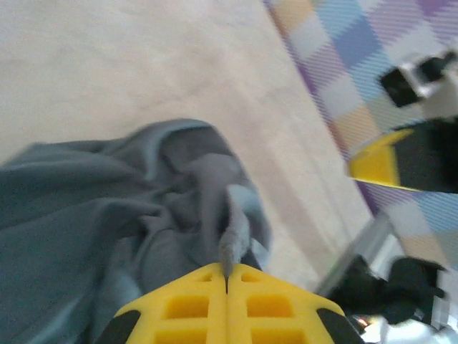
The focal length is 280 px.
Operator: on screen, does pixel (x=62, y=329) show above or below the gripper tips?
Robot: Below.
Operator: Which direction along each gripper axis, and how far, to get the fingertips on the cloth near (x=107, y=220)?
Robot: Left: 105 mm, down: 75 mm, forward: 138 mm.
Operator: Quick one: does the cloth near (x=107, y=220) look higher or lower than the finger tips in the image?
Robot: Higher.
